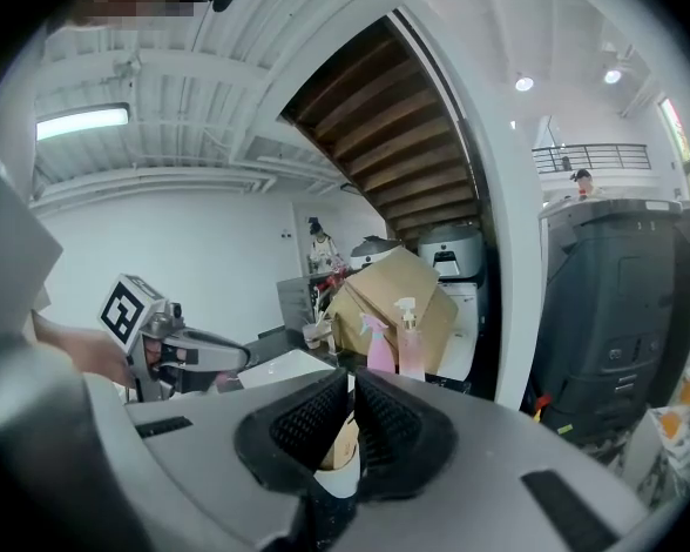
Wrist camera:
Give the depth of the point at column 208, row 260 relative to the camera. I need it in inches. That's 84.1 in.
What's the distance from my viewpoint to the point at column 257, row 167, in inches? 79.5 in, roughly.
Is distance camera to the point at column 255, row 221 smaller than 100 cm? Nope.
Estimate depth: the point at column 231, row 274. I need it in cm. The point at column 231, row 274 sits about 234.3 cm away.
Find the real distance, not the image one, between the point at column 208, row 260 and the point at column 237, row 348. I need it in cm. My estimate is 263.7 cm.
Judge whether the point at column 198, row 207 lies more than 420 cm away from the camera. Nope.
